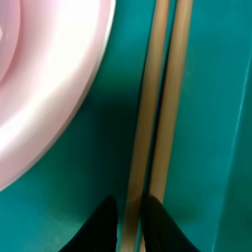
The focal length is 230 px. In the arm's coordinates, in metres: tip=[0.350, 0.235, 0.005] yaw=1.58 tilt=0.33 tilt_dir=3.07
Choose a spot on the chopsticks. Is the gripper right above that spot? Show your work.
Chopsticks: at (170, 106)
Spot straight below the gripper: (128, 205)
Offset right in the image: about 0.017 m
Offset up in the image: about 0.042 m
Image right, in the arm's axes = (cos(yaw), sin(yaw)) = (cos(1.58), sin(1.58)) = (-0.009, 1.000)
Image up, in the arm's axes = (-sin(yaw), cos(yaw)) = (-1.000, -0.009)
Move = offset right * image right + offset up * image up = 0.017 * (-0.009, 1.000) + 0.042 * (-1.000, -0.009) = (-0.042, 0.017) m
New position = tip + move = (0.350, 0.235) + (-0.042, 0.017) = (0.308, 0.252) m
Length of the move = sqrt((-0.042)^2 + 0.017^2) = 0.045 m
Lined up (within 0.02 m)? 0.045 >= 0.02, so no
